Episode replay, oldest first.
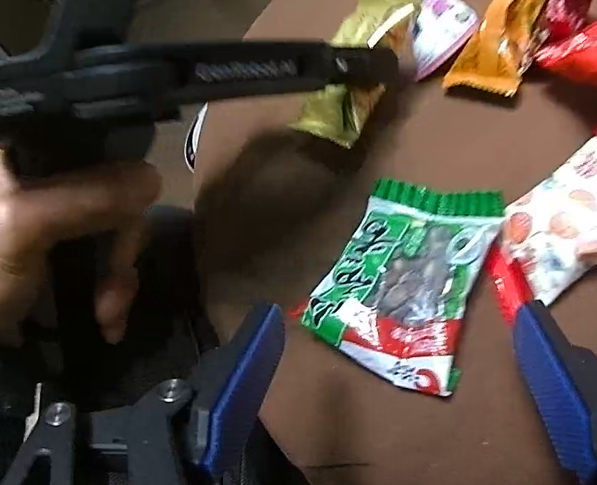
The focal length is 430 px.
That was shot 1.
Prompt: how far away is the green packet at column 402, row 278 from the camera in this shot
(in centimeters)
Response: 14.5

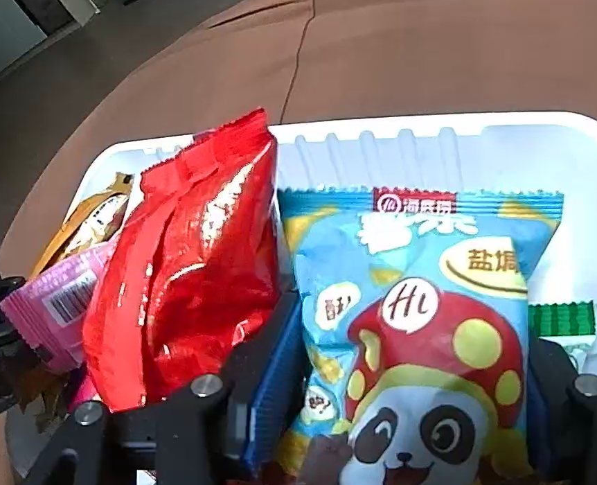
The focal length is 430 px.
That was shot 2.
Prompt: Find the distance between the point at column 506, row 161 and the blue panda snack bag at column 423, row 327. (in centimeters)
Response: 8.3

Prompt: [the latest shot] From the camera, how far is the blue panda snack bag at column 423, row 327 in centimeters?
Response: 7.7

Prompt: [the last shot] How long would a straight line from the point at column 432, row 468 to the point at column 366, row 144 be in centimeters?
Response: 11.4

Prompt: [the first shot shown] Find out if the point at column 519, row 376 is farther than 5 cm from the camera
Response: Yes

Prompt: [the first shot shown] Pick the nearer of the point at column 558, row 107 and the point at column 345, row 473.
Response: point at column 345, row 473

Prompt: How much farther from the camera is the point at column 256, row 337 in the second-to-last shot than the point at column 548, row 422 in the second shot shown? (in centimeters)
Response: 3.4

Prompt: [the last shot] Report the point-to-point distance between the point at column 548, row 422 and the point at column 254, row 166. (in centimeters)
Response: 8.2

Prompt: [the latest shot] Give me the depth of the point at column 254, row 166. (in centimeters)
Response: 9.7

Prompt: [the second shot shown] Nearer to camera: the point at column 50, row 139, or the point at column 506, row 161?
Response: point at column 506, row 161

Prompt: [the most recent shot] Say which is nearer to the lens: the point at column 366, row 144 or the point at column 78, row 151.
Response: point at column 366, row 144

